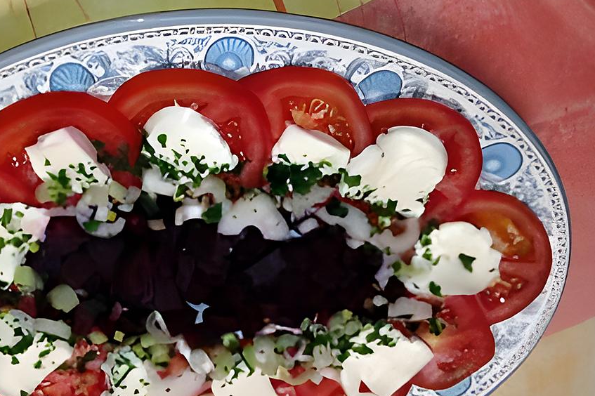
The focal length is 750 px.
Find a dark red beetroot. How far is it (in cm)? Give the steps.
Position in the image: (203, 277)
Edges: (29, 262), (372, 279)
Apparent span = sqrt((372 - 29)**2 + (279 - 262)**2) = 343 px
Real span ~ 16.8 cm
Depth = focal length * real span / apparent span = 750 * 16.8 / 343 = 36.7 cm
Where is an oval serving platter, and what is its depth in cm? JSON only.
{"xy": [105, 75], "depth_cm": 35.1}
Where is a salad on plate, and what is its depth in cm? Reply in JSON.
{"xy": [216, 258], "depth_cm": 36.2}
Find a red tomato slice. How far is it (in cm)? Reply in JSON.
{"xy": [50, 119], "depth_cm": 34.7}
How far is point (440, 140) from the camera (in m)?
0.357
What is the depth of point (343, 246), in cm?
36.6
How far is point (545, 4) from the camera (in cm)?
37.8
